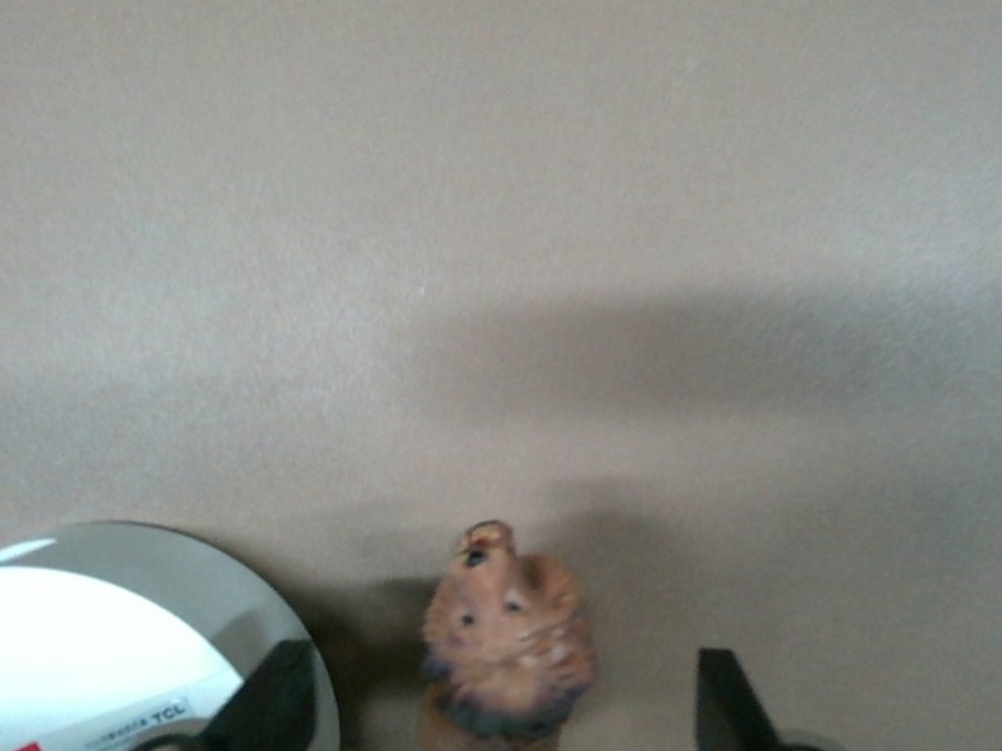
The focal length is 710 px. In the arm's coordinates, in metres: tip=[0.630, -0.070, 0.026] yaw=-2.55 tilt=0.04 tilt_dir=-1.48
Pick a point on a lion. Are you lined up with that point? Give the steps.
Lion: at (500, 675)
Spot straight below the gripper: (506, 694)
Offset right in the picture ≈ 0.002 m
Offset up in the picture ≈ 0.023 m
Picture right, in the arm's axes = (cos(yaw), sin(yaw)) = (cos(-2.55), sin(-2.55)) = (-0.830, -0.558)
Picture up, in the arm's axes = (-sin(yaw), cos(yaw)) = (0.558, -0.830)
Move = offset right · picture right + offset up · picture up = 0.002 · (-0.830, -0.558) + 0.023 · (0.558, -0.830) = (0.011, -0.020) m
Target = tip + move = (0.630, -0.070) + (0.011, -0.020) = (0.641, -0.090) m
Length of the move = √(0.011² + (-0.020)²) = 0.023 m
Lined up (within 0.02 m)? 0.023 ≥ 0.02, so no
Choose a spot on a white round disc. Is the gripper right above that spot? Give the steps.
White round disc: at (71, 648)
Spot straight below the gripper: (506, 694)
Offset right in the picture ≈ -0.096 m
Offset up in the picture ≈ 0.015 m
Picture right, in the arm's axes = (cos(yaw), sin(yaw)) = (cos(-2.55), sin(-2.55)) = (-0.830, -0.558)
Picture up, in the arm's axes = (-sin(yaw), cos(yaw)) = (0.558, -0.830)
Move = offset right · picture right + offset up · picture up = -0.096 · (-0.830, -0.558) + 0.015 · (0.558, -0.830) = (0.088, 0.041) m
Target = tip + move = (0.630, -0.070) + (0.088, 0.041) = (0.718, -0.029) m
Length of the move = √(0.088² + 0.041²) = 0.097 m
Lined up (within 0.02 m)? 0.097 ≥ 0.02, so no
